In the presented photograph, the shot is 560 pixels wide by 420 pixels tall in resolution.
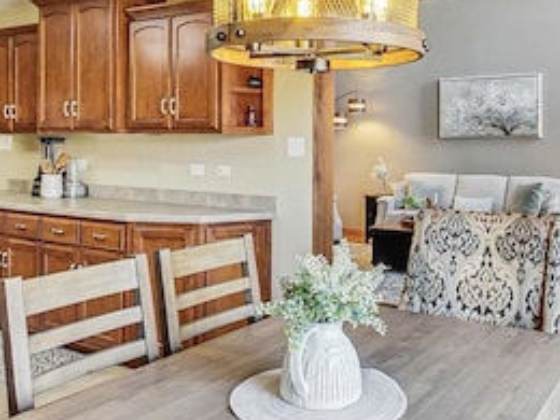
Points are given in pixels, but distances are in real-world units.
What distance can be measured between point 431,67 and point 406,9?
24.1 ft

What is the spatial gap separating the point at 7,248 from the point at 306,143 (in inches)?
85.0

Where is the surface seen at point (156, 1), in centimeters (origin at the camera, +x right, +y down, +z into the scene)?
(-81, -137, 458)

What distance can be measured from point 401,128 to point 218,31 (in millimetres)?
7872

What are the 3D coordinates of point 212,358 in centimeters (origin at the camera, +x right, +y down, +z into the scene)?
(-17, 38, 178)

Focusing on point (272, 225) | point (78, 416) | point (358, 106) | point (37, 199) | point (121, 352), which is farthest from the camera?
point (358, 106)

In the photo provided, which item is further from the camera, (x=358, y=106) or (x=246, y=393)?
(x=358, y=106)

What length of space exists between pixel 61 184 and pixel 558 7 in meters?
5.87

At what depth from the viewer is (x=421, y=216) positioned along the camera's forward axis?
2.63 m

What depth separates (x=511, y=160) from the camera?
27.0 ft

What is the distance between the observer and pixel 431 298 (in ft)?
8.21

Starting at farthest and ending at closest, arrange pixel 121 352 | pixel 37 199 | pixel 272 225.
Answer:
1. pixel 37 199
2. pixel 272 225
3. pixel 121 352

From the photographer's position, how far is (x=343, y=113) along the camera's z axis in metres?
9.44

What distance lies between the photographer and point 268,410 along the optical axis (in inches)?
57.3

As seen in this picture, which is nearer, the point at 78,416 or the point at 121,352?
the point at 78,416

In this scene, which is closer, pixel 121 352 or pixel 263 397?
pixel 263 397

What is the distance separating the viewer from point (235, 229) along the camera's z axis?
394 cm

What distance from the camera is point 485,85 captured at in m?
8.28

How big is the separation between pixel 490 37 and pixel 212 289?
23.3ft

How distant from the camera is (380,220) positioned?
786 cm

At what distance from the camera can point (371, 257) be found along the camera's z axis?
7.60 meters

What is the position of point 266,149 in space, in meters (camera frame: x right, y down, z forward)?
(-0.08, -0.37, 4.23)

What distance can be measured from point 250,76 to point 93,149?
1.66m
